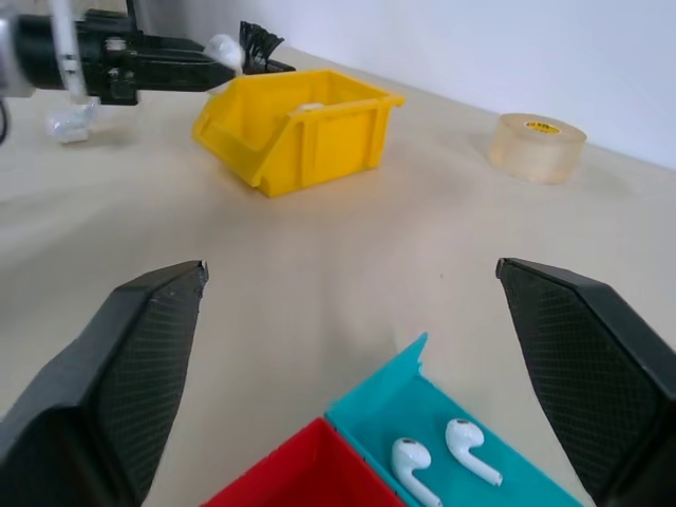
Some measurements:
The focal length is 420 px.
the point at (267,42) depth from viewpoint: 0.742 m
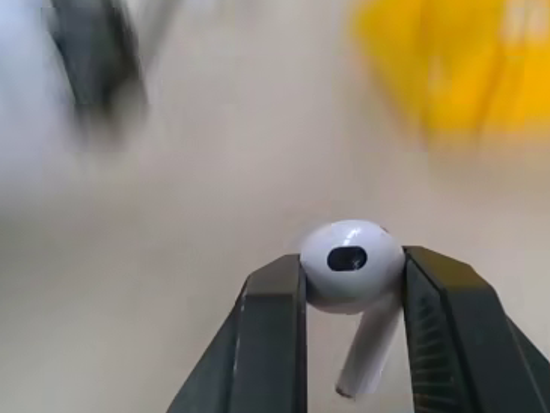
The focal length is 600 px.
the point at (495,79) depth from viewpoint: 0.349 m
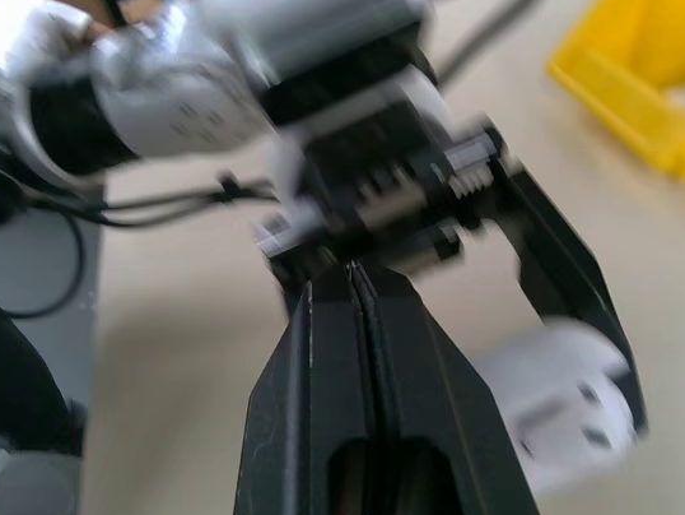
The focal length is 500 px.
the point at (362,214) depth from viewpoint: 0.137 m
